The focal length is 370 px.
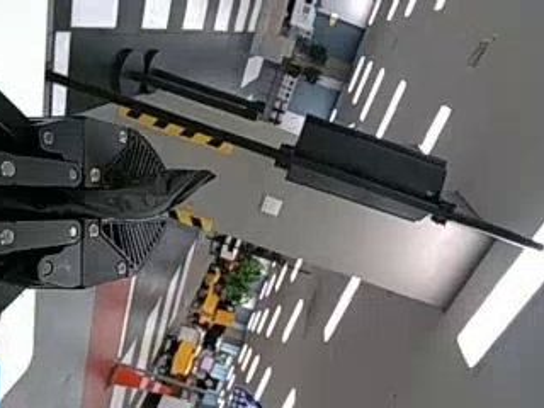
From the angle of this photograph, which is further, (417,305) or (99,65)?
(417,305)

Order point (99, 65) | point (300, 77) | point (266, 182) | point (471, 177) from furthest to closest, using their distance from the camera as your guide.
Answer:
1. point (300, 77)
2. point (471, 177)
3. point (266, 182)
4. point (99, 65)

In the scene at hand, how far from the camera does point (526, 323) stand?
1.958 meters

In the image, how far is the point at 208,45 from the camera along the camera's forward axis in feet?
12.306

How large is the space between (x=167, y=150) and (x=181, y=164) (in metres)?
0.123

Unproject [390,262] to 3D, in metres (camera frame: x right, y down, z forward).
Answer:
(0.841, 0.417, 2.590)

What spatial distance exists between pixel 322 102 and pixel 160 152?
33.903 ft

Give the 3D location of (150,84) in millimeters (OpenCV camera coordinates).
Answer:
(-771, -764, 2352)

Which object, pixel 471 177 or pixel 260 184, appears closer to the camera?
pixel 260 184

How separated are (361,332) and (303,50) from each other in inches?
366.34

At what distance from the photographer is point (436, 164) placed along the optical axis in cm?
168.4

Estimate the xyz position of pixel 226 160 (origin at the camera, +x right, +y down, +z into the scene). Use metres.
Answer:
(-0.293, -0.285, 2.424)

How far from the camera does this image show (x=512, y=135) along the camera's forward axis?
2666 mm

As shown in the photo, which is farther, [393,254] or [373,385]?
[373,385]

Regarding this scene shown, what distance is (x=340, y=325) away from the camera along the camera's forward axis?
5056mm

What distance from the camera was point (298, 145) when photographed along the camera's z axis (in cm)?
165.0

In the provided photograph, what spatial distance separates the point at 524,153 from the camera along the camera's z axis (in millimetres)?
2468

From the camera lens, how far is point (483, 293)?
239.9cm

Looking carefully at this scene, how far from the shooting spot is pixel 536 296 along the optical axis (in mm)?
1946

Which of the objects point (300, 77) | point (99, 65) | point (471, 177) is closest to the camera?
point (99, 65)

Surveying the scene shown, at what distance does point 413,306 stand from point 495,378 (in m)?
1.202

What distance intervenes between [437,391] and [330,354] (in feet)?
8.842

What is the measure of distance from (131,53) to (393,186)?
1.722 m
